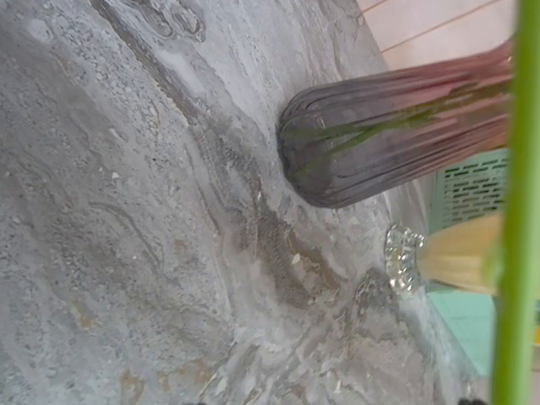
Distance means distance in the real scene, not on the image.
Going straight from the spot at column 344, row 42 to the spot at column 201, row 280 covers 330 millimeters.
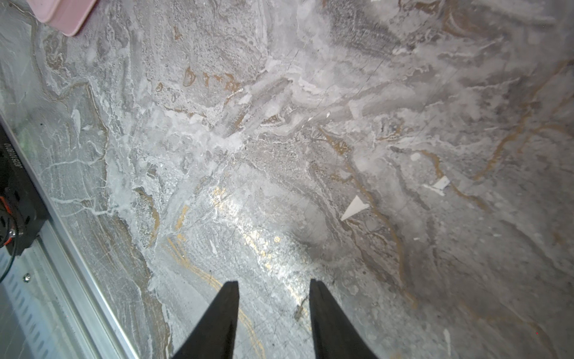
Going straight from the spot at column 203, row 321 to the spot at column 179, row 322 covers 138 millimeters.
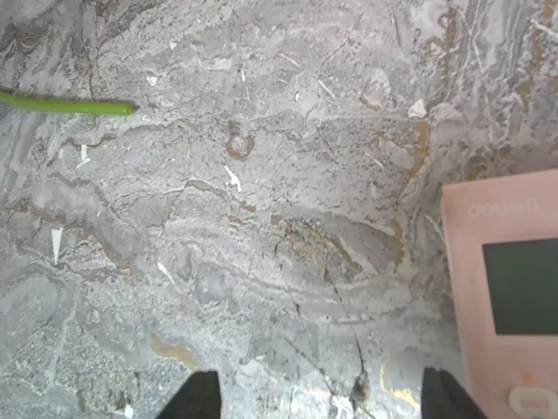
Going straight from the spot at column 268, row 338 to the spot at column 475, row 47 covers 128 millimeters.
